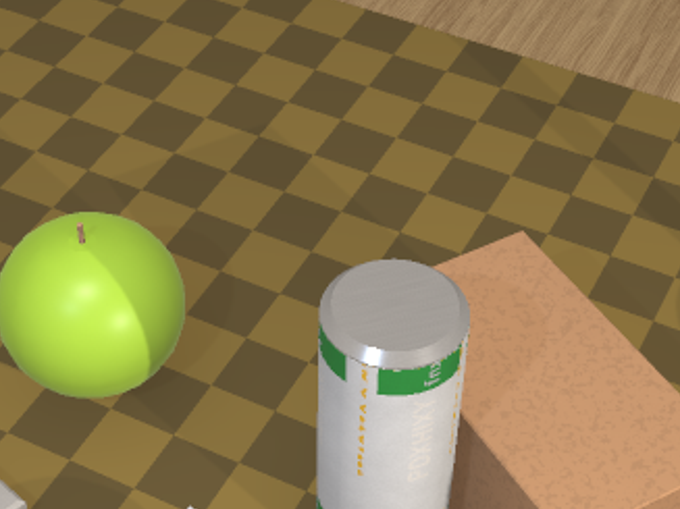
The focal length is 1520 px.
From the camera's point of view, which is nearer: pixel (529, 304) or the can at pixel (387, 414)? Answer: Should be the can at pixel (387, 414).
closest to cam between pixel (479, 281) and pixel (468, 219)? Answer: Pixel (479, 281) is closer to the camera.
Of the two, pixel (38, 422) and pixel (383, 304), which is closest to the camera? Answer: Looks like pixel (383, 304).
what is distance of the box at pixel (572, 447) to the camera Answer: 57.3cm, roughly.
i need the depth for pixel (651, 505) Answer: Estimated at 55.8cm.
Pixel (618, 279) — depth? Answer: About 73.2cm from the camera.
